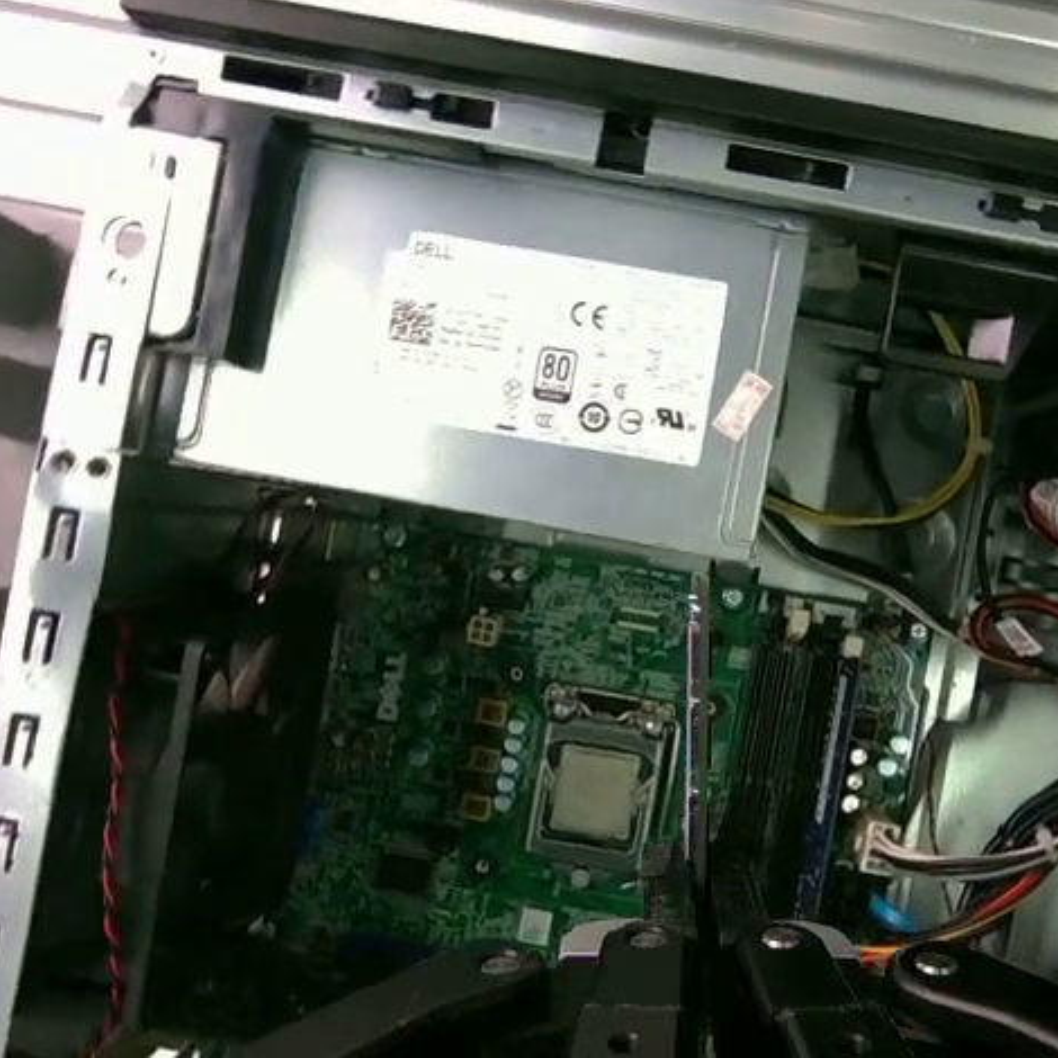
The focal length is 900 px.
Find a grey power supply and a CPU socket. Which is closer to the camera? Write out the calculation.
Grey power supply: at (467, 350), depth ≈ 20.2 cm
CPU socket: at (595, 795), depth ≈ 33.6 cm
Compare the depths: 20.2 < 33.6
Closer to the camera: grey power supply
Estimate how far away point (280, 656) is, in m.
0.27
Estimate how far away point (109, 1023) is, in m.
0.20
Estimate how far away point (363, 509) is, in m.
0.35
